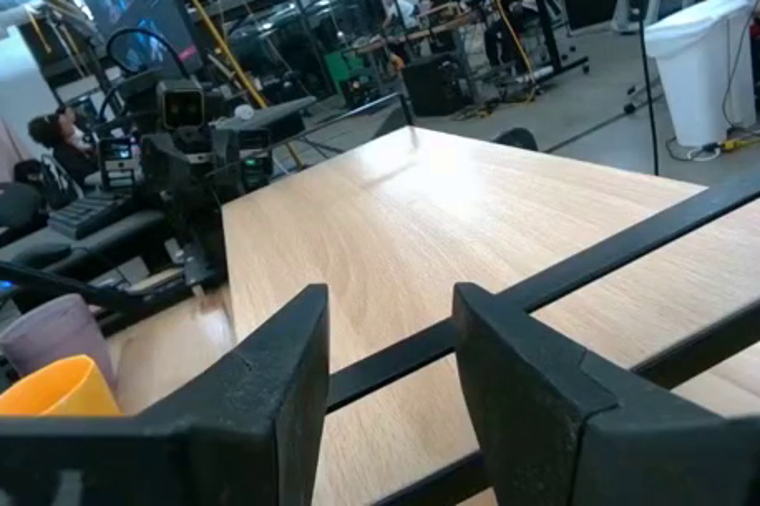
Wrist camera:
Is the orange mug seen at <68, 400> leftward or rightward of the gripper?
Left
From the gripper's perspective, how far above or below its aim is the orange mug seen at <68, 400>?
19.4 cm down
How much further along its pointing direction must the tool tip go to reach the level of the orange mug seen at <68, 400>?
20.2 cm
